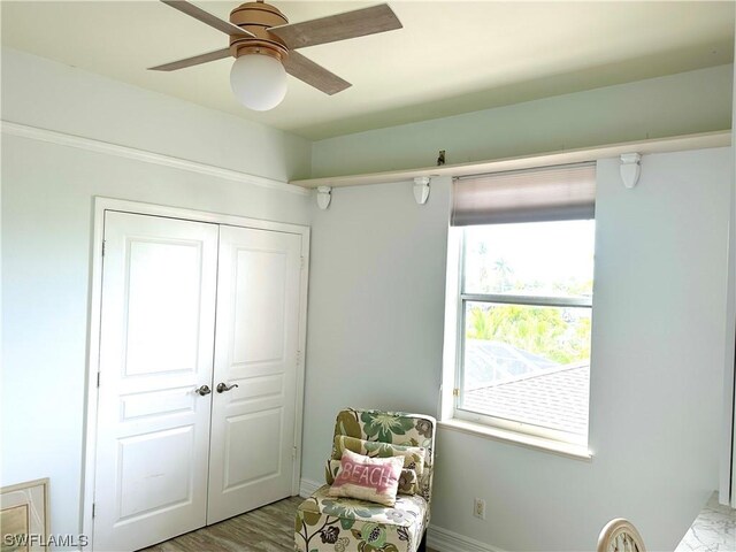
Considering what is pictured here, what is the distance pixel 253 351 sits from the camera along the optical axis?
360 centimetres

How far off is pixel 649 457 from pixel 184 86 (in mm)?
3121

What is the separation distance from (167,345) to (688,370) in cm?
279

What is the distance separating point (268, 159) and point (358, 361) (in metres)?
1.56

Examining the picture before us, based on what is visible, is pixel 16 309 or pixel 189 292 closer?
pixel 16 309

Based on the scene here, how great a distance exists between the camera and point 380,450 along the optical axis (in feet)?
9.55

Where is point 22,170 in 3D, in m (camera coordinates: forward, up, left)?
(2.54, 0.52, 1.70)

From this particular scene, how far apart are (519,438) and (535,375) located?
0.37 m

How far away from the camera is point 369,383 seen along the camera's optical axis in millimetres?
3527

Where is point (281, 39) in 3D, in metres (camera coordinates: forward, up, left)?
(1.70, 0.78, 0.29)

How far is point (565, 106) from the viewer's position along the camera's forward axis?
285cm

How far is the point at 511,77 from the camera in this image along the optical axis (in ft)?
8.62

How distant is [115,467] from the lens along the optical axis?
9.59 feet

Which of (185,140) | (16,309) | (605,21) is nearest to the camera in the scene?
(605,21)

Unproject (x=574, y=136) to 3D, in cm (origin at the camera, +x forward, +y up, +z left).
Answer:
(281, 76, -112)

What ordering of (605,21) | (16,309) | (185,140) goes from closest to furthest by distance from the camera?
1. (605,21)
2. (16,309)
3. (185,140)

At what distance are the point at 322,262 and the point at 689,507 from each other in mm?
2609

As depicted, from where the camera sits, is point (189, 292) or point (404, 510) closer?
point (404, 510)

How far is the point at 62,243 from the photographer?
2.69 metres

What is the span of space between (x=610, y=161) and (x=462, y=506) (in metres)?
2.10

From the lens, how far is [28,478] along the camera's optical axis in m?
2.58

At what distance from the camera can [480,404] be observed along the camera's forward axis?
10.4 feet

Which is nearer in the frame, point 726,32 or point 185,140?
point 726,32
